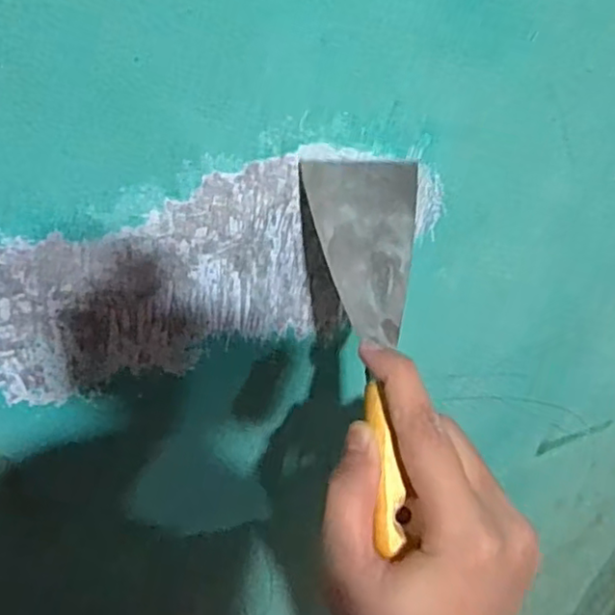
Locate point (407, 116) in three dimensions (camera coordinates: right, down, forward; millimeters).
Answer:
(43, -83, 280)

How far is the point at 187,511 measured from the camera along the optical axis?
0.403m

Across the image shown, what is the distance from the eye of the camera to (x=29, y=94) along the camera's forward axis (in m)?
0.207

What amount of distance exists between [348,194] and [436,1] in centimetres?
8.3

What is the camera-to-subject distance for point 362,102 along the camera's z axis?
0.266 meters

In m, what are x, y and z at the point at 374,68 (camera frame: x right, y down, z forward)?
(0.027, -0.096, 0.257)

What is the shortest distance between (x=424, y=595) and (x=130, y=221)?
17.7 centimetres

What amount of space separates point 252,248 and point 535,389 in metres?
0.282

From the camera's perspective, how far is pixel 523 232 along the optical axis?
366 mm

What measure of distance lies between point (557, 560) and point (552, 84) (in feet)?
2.053

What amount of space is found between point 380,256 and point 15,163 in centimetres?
15.2

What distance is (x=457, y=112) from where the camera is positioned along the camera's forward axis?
0.951 ft

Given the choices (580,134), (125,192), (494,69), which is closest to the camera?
(125,192)

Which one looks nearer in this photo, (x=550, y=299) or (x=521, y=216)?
(x=521, y=216)

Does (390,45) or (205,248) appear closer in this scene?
(390,45)

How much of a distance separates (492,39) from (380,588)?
0.727 feet

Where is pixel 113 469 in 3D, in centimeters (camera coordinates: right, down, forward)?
(-10.5, 8.7, 35.6)

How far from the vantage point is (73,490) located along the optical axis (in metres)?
0.355

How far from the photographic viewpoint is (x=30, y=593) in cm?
40.4

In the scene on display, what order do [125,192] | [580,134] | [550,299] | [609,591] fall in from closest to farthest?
[125,192] → [580,134] → [550,299] → [609,591]

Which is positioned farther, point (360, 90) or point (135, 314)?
point (135, 314)

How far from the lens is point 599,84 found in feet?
1.026

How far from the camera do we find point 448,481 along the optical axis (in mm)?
247
